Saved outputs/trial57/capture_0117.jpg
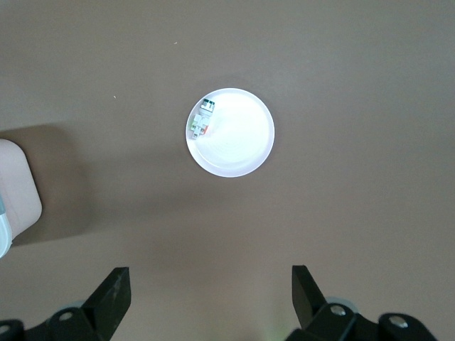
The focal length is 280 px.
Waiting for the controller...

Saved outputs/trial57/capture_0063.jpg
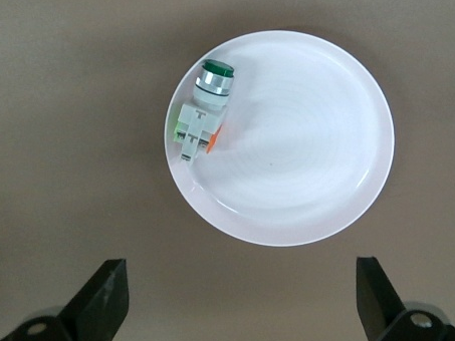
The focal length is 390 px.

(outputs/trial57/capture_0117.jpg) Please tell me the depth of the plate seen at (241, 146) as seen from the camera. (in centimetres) Close to 59.1 cm.
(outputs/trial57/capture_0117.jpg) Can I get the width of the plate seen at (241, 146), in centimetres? Around 18.5 cm, I'd say.
